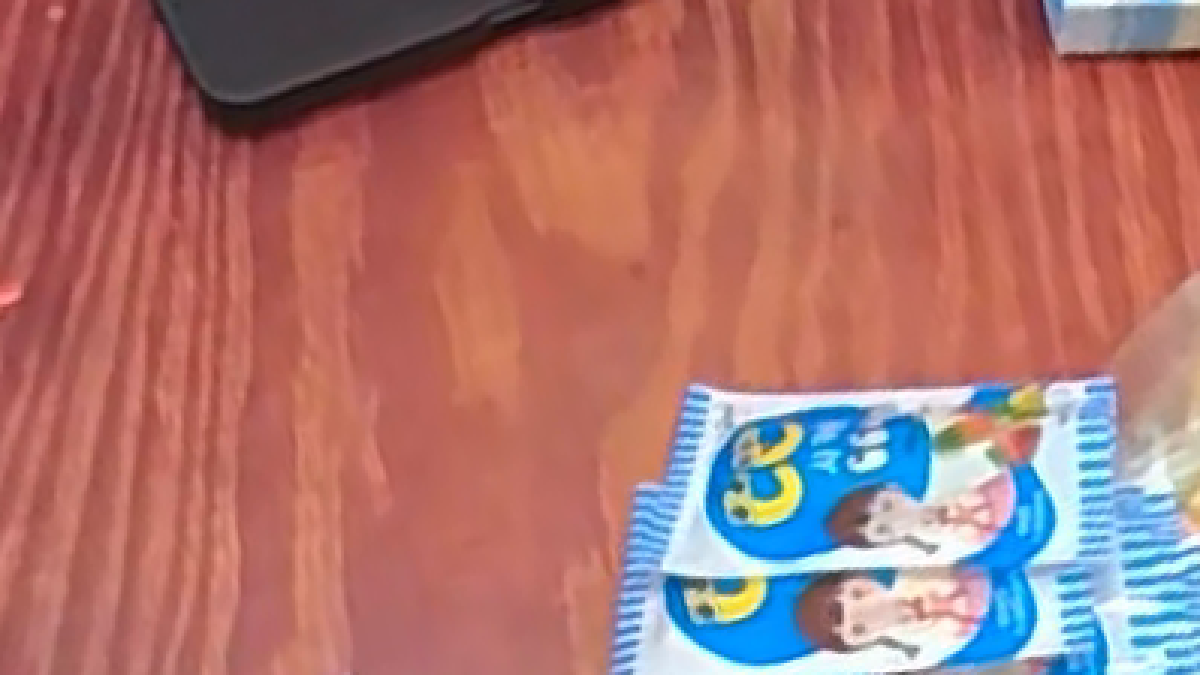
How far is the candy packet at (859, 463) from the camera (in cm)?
44.5
